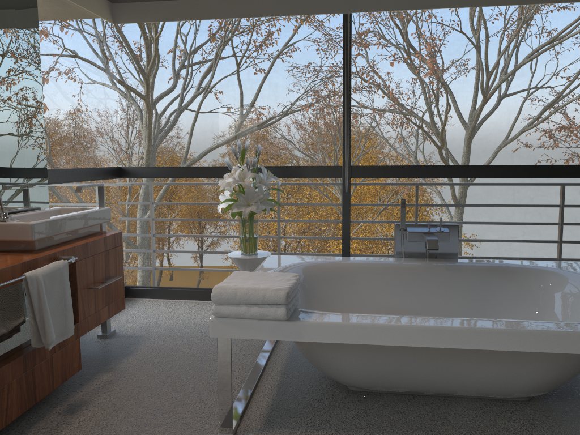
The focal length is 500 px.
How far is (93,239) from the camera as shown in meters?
2.73

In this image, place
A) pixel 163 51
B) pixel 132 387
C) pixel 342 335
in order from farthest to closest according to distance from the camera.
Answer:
pixel 163 51 → pixel 132 387 → pixel 342 335

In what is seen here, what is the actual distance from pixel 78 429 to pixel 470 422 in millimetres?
1684

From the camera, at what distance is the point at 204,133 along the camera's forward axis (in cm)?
604

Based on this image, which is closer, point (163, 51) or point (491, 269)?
point (491, 269)

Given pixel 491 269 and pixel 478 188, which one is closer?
pixel 491 269

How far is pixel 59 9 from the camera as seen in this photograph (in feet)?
26.1

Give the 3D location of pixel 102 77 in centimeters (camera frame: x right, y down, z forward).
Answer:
(-227, -163, 607)

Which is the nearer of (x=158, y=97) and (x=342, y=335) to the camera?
(x=342, y=335)

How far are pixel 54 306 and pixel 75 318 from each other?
0.39 meters

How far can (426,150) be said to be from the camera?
533 cm

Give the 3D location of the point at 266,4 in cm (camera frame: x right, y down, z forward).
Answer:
(-17, -153, 370)

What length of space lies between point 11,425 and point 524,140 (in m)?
5.00

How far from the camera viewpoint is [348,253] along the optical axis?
3.83 m

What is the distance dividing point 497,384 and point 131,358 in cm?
195

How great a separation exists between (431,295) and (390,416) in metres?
0.94

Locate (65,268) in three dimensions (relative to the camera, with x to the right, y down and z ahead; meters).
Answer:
(-1.04, 0.26, 2.32)

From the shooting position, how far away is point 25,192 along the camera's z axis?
2.87m

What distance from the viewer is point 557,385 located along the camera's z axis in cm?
224

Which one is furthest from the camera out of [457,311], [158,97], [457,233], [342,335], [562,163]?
[158,97]

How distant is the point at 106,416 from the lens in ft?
7.38

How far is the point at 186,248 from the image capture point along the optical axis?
20.1 feet

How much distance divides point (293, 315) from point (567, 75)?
15.0 ft
